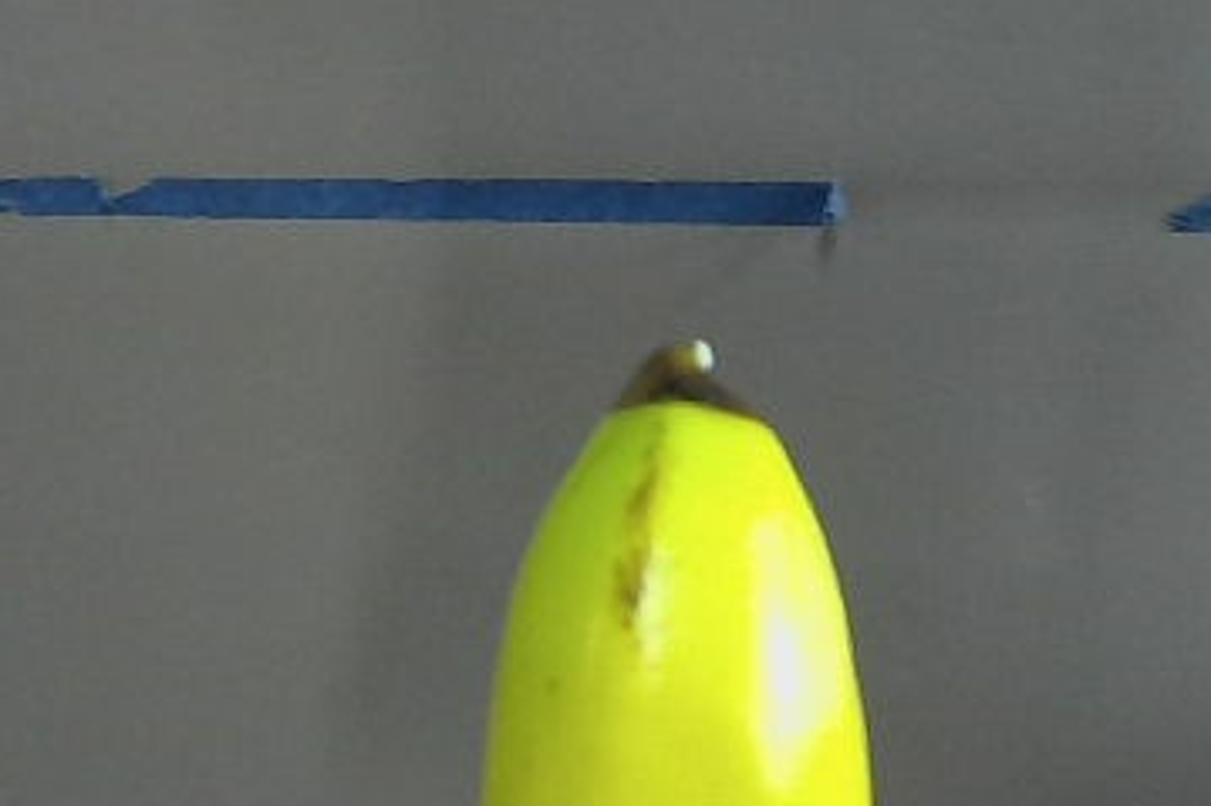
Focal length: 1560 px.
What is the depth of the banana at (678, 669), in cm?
14.1
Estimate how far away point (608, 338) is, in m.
0.363
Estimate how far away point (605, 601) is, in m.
0.139
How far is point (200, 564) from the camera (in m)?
0.383
